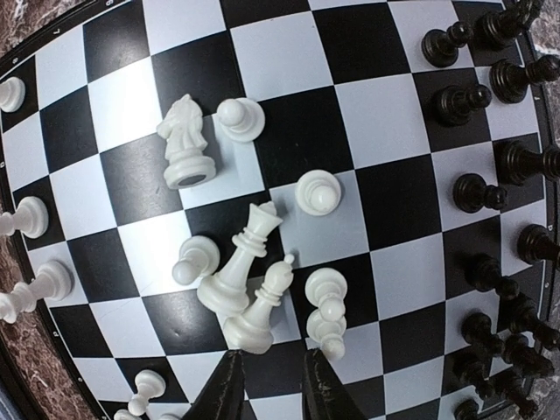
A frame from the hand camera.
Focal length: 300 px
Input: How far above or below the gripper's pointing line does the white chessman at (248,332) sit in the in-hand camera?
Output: Up by 0.6 cm.
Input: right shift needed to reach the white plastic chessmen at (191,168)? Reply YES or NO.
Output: NO.
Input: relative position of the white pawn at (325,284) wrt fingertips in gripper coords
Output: Right by 1.9 cm, up by 1.8 cm, forward by 2.1 cm.
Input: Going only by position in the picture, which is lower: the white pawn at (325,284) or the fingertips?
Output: The fingertips.
